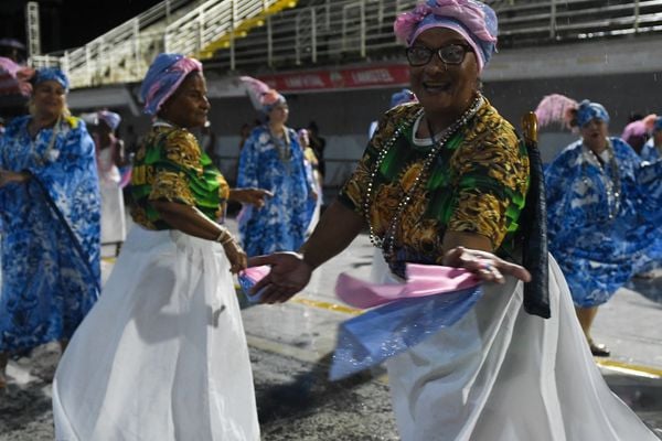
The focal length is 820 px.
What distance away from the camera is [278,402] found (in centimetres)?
414

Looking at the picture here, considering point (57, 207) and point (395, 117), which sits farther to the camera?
point (57, 207)

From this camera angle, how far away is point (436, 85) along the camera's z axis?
2145mm

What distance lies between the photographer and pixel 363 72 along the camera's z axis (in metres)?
13.9

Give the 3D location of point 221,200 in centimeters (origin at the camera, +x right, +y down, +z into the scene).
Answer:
(-46, -8, 339)

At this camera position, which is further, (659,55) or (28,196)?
(659,55)

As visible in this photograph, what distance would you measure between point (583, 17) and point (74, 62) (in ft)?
47.4

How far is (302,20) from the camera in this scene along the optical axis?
16.7 metres

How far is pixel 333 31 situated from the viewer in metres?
15.1

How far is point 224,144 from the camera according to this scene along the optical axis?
61.2ft

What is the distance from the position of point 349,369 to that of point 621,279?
3.36 metres

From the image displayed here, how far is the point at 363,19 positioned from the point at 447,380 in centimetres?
1248

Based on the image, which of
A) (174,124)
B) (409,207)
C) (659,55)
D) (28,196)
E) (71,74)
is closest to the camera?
(409,207)

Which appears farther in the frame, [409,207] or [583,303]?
[583,303]

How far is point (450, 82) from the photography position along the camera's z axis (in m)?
2.14

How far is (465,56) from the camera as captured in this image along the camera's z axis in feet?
6.97

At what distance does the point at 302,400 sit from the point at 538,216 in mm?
2377

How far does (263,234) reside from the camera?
7102mm

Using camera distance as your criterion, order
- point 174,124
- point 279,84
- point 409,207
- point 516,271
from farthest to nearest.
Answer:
1. point 279,84
2. point 174,124
3. point 409,207
4. point 516,271

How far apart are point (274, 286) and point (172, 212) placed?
0.92m

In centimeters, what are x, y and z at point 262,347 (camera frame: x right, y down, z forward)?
(-44, 81, 520)

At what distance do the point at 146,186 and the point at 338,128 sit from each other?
12.8 meters

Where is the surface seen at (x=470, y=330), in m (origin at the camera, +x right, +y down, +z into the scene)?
(0.35, 0.28, 2.06)
